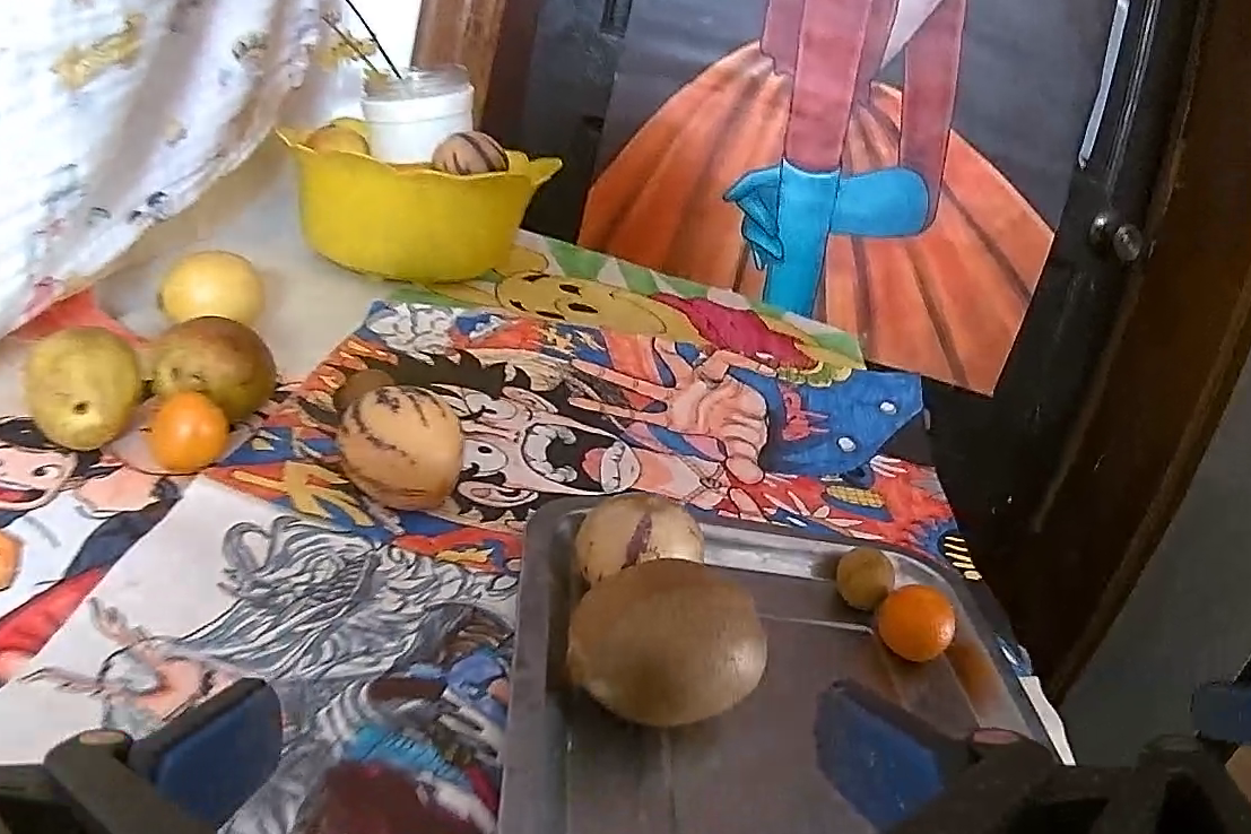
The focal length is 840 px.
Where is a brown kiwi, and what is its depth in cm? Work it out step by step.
Location: (669, 645)
Edge pixels: (567, 674), (757, 616)
Apparent size = sqrt((757 - 567)**2 + (674 - 616)**2) = 199 px
Actual size ~ 6.5 cm
Distance = focal length * actual size / apparent size = 840 * 6.5 / 199 = 27.4 cm
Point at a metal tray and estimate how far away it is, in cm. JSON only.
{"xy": [720, 814], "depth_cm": 24.0}
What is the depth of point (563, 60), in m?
0.875
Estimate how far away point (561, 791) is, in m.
0.234
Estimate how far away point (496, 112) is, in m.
0.909
